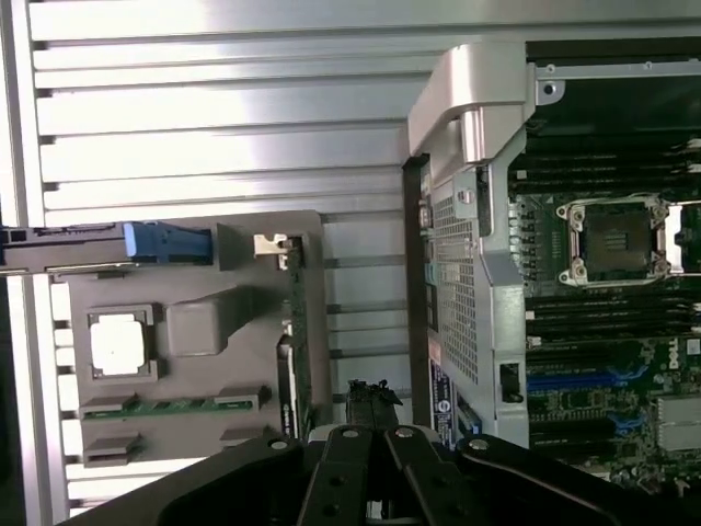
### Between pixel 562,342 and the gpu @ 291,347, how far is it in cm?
23.1cm.

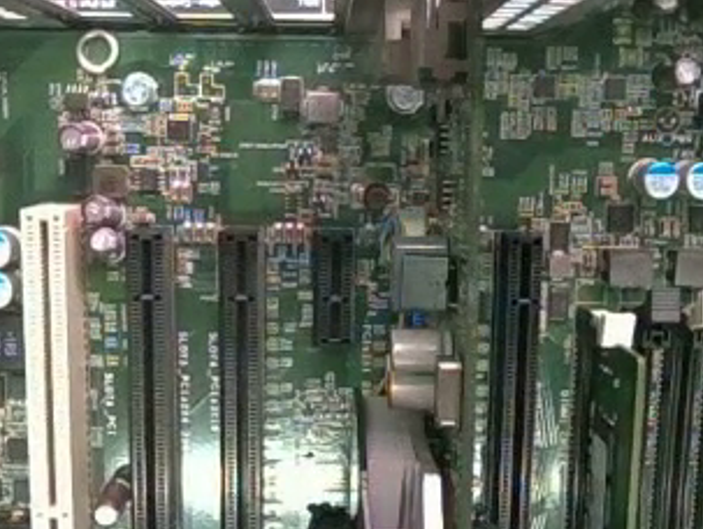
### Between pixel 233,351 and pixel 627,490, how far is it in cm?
9.0cm.

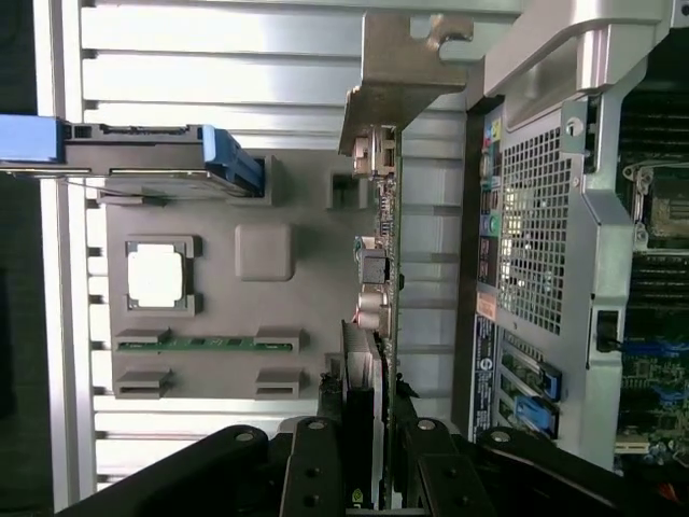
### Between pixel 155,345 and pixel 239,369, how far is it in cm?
7.0cm.

